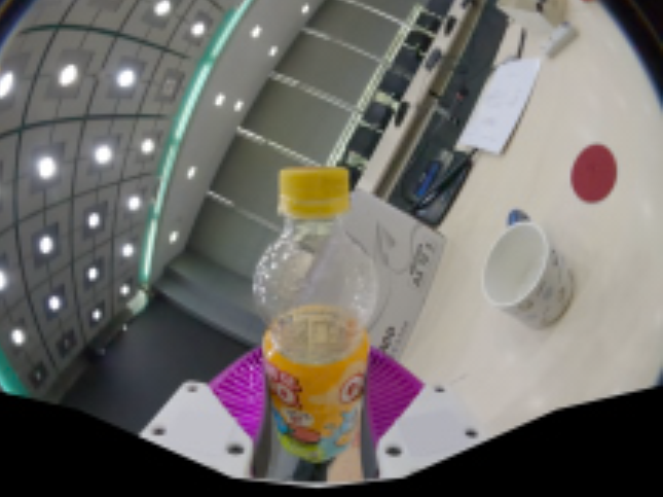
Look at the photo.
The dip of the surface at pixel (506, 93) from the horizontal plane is 2 degrees.
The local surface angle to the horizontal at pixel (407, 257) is 88 degrees.
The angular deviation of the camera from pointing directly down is 83 degrees.
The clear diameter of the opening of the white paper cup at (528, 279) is 3.5 in.
